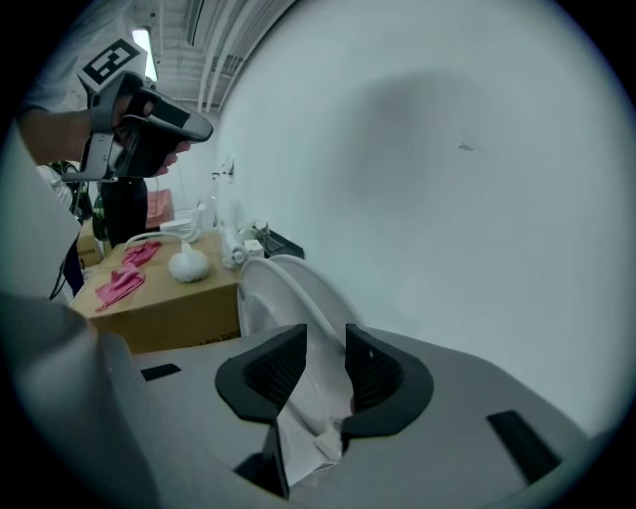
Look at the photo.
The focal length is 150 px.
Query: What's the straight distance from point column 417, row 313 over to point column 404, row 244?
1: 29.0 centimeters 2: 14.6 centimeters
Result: 2: 14.6 centimeters
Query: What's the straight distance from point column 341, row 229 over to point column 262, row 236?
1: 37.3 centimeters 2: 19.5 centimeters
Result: 1: 37.3 centimeters
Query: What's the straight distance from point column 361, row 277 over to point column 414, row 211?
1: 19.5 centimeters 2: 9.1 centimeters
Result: 1: 19.5 centimeters
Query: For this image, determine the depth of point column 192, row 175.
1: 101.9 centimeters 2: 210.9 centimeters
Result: 2: 210.9 centimeters
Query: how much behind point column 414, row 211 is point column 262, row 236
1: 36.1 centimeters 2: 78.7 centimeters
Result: 1: 36.1 centimeters
